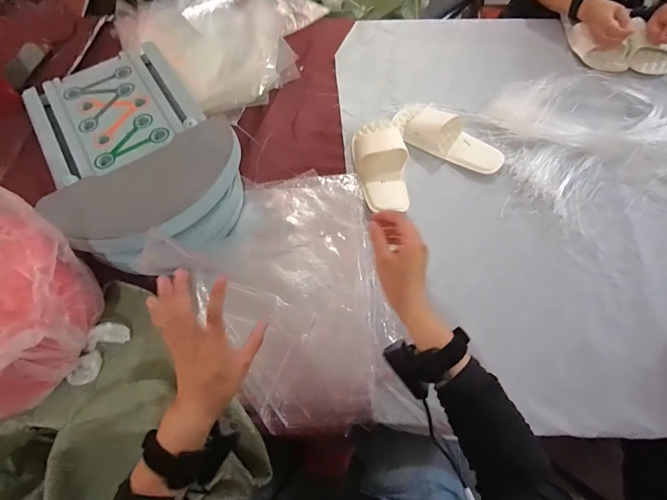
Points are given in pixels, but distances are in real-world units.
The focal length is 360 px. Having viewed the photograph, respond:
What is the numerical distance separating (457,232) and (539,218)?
14.3 cm

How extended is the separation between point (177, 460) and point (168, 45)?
2.768 ft

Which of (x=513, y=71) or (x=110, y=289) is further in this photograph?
(x=513, y=71)

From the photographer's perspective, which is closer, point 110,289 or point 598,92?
point 110,289

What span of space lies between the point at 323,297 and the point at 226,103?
0.474 meters

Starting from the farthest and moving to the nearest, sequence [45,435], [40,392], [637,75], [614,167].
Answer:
[637,75]
[614,167]
[45,435]
[40,392]

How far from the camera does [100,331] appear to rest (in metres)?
0.545

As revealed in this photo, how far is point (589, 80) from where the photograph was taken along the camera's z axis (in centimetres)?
74.1

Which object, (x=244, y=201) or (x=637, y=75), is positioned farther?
(x=637, y=75)

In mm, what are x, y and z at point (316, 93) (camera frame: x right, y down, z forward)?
(-38, -345, 798)

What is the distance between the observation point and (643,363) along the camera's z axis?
52.0cm

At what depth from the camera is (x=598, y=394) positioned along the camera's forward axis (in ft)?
1.678

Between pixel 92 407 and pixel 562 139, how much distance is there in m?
0.919

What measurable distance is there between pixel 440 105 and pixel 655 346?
562 millimetres

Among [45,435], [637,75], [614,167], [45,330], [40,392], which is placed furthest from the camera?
[637,75]

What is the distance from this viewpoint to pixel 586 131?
700 millimetres

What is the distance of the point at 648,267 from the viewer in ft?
1.933

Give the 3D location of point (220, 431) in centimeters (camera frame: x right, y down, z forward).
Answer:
(-13.1, 21.0, 41.9)

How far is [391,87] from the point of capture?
807mm

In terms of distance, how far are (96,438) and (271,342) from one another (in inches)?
10.93

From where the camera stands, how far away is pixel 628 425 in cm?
49.3

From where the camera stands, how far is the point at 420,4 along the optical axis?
44.66 inches

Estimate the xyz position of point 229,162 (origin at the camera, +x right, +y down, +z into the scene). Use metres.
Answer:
(-0.176, -0.148, 0.610)
